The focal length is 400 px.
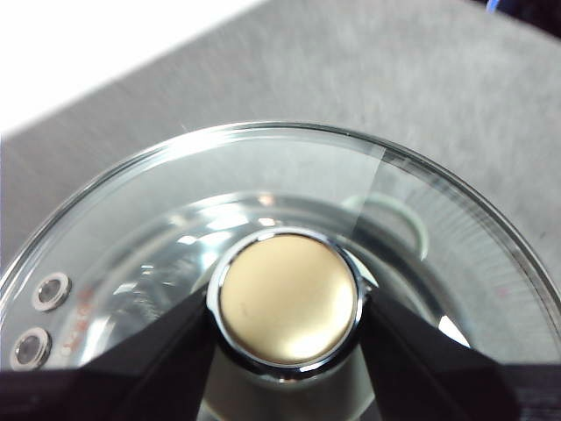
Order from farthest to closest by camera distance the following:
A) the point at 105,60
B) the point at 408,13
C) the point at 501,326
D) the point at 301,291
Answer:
the point at 408,13 → the point at 105,60 → the point at 501,326 → the point at 301,291

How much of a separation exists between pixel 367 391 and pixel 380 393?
0.01 m

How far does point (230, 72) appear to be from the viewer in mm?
557

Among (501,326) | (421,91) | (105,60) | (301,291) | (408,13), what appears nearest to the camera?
(301,291)

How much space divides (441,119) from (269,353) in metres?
0.50

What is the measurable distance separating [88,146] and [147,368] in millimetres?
454

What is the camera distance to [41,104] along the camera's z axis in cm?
48.7

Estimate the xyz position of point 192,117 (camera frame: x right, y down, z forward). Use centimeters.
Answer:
(-12.0, -11.9, 50.5)

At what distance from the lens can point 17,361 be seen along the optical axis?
5.69 inches

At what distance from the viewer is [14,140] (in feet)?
1.54

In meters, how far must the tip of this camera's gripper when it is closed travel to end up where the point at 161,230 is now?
0.08

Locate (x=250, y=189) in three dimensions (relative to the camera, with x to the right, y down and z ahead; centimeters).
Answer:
(-1.8, -1.1, 19.8)

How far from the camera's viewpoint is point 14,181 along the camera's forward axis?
0.44 metres

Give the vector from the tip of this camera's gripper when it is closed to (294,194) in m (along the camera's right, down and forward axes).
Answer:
(0.004, -0.035, 0.065)

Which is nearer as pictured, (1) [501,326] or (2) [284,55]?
(1) [501,326]

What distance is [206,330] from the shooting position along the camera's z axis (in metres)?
0.11

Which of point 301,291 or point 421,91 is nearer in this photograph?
point 301,291

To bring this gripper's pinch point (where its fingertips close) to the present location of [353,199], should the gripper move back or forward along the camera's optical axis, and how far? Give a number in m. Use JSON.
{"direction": "forward", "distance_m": 0.061}

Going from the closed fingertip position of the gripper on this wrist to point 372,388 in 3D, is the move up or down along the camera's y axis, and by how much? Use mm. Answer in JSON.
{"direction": "down", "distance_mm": 23}

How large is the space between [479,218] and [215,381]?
0.13 metres

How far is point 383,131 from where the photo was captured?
1.669 feet

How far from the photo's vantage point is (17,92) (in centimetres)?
45.5

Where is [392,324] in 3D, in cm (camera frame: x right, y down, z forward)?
(2.5, 2.7, 9.6)

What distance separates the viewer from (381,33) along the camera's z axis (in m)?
0.63

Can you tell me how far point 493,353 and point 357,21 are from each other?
591 mm

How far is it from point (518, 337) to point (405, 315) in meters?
0.10

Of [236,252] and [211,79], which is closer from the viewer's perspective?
[236,252]
